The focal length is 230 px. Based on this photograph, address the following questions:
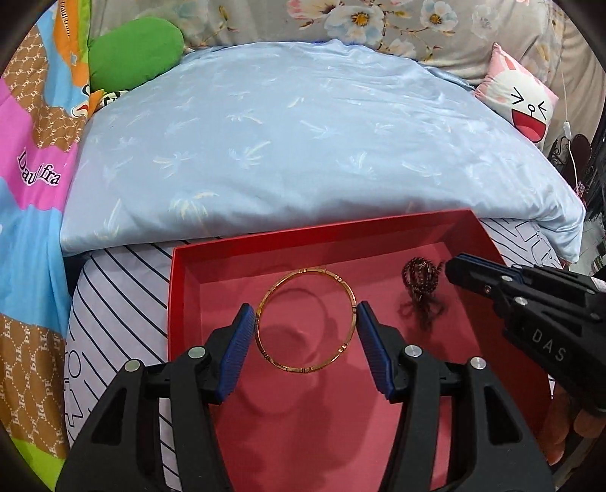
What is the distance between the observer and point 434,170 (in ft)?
0.720

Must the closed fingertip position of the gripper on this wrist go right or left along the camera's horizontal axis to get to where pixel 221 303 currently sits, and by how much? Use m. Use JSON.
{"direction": "left", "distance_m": 0.059}

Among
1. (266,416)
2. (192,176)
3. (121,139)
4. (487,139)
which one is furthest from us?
(487,139)

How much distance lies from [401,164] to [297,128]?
120 mm

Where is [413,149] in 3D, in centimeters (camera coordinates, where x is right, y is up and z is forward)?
(13.0, 11.5, 23.8)

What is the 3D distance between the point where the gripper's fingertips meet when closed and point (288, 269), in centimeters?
4.8

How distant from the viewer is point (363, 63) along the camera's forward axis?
525 mm

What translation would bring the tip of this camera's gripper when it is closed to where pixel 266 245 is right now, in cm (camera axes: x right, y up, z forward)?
(-2.3, 3.5, 1.7)

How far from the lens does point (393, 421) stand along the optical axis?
0.380 ft

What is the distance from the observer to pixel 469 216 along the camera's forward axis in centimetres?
16.7

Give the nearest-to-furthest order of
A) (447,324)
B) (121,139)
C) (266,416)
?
1. (266,416)
2. (447,324)
3. (121,139)

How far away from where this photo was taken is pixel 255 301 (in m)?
0.163

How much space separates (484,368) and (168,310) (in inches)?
5.75

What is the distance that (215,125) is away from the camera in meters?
0.237

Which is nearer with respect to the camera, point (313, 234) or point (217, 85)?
point (313, 234)

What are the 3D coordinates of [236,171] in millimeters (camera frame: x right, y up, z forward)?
(-58, 65, 190)

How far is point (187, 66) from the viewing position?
456 millimetres

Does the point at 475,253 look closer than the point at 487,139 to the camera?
Yes

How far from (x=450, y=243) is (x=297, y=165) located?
16.4 cm

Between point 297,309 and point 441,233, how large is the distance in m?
0.145

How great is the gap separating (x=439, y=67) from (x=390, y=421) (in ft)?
3.704

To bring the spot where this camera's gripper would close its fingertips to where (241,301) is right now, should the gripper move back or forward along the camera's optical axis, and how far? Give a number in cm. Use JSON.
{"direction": "forward", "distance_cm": 3.1}

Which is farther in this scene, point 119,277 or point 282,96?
point 282,96

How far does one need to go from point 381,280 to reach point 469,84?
1039 mm

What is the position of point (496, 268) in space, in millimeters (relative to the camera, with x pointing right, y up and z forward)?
(119, -14, 107)

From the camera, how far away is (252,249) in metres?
0.148

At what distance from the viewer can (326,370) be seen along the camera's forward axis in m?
0.138
